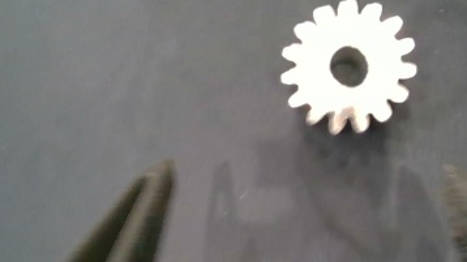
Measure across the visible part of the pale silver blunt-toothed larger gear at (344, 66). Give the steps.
Real size: about 4.6 cm
Edge pixels: (289, 69), (410, 63)
Apparent size = sqrt((410 - 289)^2 + (69 - 63)^2) = 121 px
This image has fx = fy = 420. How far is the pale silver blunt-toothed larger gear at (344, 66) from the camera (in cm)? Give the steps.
Depth = focal length * real size / apparent size = 420 * 4.6 / 121 = 16.0 cm
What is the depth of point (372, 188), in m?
0.199
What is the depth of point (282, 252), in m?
0.207
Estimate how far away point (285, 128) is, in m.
0.199
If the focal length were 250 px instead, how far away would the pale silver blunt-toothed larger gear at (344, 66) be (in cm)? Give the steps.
Depth = focal length * real size / apparent size = 250 * 4.6 / 121 = 9.5 cm
